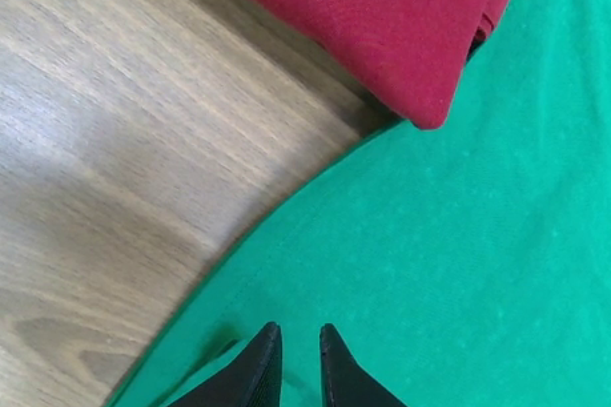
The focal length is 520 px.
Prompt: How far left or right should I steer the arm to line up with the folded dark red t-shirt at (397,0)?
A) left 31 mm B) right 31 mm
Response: B)

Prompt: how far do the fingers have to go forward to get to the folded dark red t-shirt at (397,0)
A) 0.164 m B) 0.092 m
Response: B)

